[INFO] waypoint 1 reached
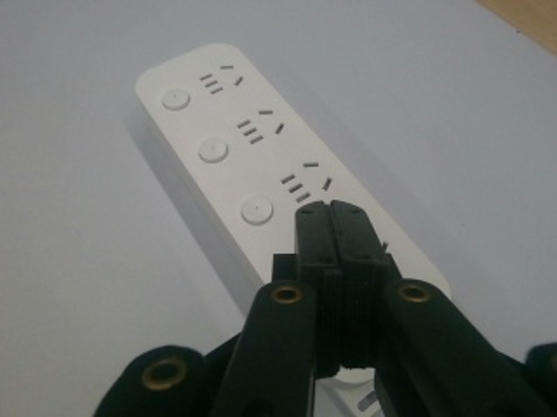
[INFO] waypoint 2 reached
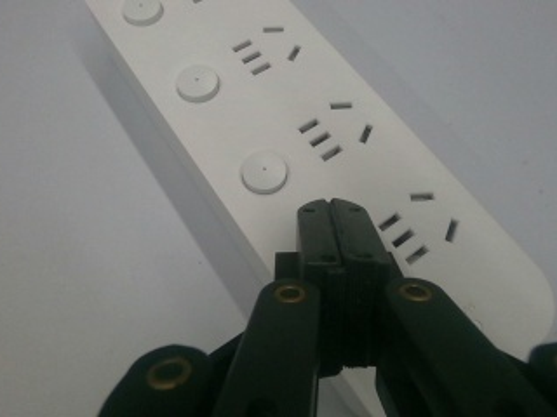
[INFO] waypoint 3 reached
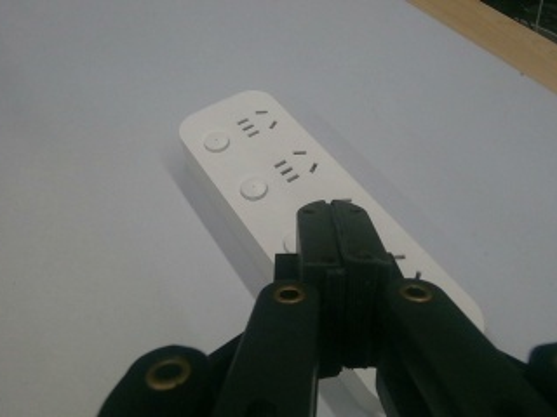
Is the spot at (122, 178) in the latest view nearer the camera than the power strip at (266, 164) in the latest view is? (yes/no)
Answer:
no
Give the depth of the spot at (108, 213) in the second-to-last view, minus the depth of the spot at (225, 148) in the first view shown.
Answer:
-1.8 inches
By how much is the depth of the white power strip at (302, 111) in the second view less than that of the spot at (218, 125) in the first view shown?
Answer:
2.9 inches
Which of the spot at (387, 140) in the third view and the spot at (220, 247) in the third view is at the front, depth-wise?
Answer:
the spot at (220, 247) in the third view
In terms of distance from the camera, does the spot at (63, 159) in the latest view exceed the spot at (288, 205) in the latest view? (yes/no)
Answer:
yes
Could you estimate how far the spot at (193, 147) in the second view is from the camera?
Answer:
4.9 inches
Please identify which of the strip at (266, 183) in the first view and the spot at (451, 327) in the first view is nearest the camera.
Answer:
the spot at (451, 327) in the first view
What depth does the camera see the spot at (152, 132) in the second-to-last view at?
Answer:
6.4 inches
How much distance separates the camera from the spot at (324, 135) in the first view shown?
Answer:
9.4 inches
